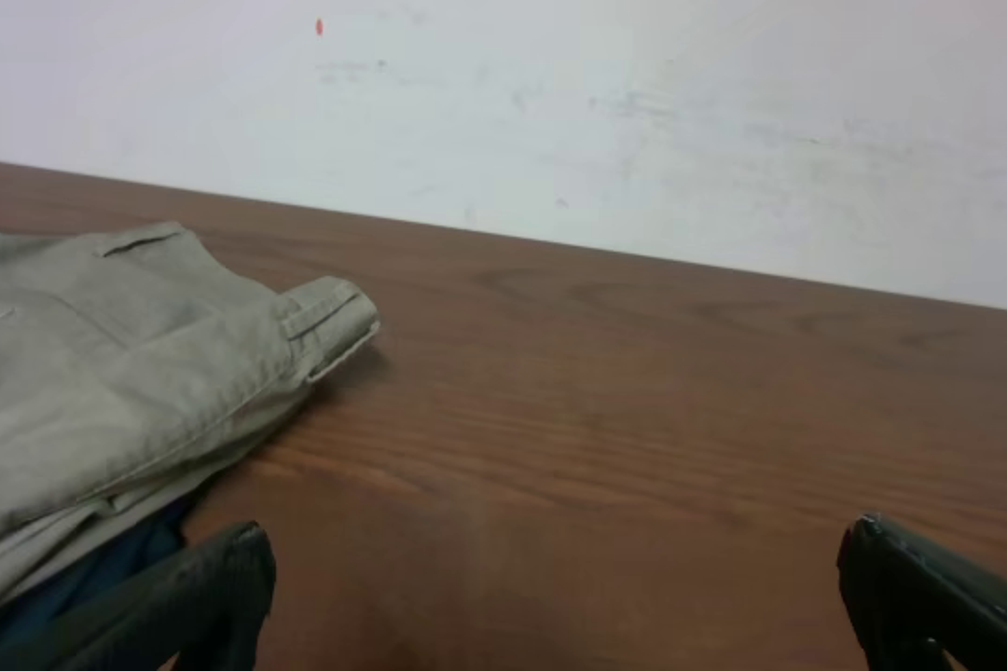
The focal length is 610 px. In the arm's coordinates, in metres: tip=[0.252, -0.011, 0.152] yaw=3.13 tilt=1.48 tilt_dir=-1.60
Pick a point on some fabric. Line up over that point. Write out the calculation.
Fabric: at (140, 362)
Spot straight below the gripper: below the picture
Gap right in the picture ≈ -0.167 m
Gap up in the picture ≈ 0.152 m
Picture right, in the arm's axes = (cos(yaw), sin(yaw)) = (cos(3.13), sin(3.13)) = (-1.000, 0.012)
Picture up, in the arm's axes = (-sin(yaw), cos(yaw)) = (-0.012, -1.000)
Move = gap right × picture right + gap up × picture up = -0.167 × (-1.000, 0.012) + 0.152 × (-0.012, -1.000) = (0.165, -0.154) m
Goal = tip + move = (0.252, -0.011) + (0.165, -0.154) = (0.417, -0.165) m
Distance to move = √(0.165² + (-0.154)²) = 0.226 m
Lined up before moving (within 0.02 m)? 0.226 ≥ 0.02, so no
